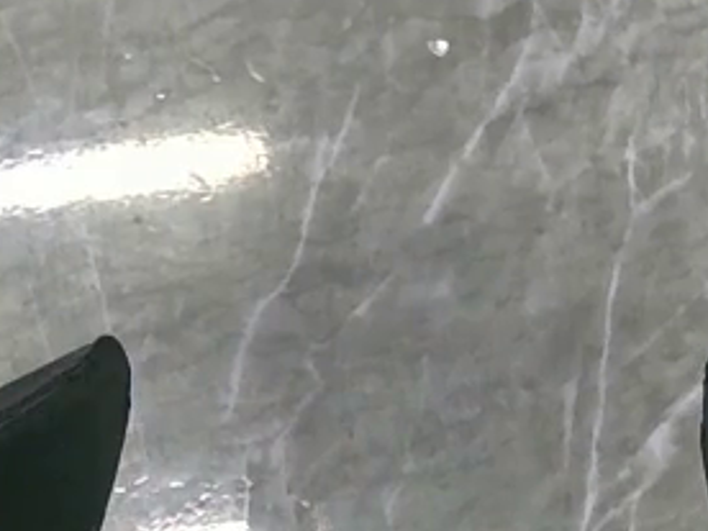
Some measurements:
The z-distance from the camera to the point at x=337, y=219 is 0.379m.
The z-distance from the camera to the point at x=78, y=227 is 0.370m.
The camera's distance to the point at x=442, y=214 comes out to 0.383m.
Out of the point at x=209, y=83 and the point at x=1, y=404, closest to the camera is the point at x=1, y=404.
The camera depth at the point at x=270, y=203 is 0.376m.
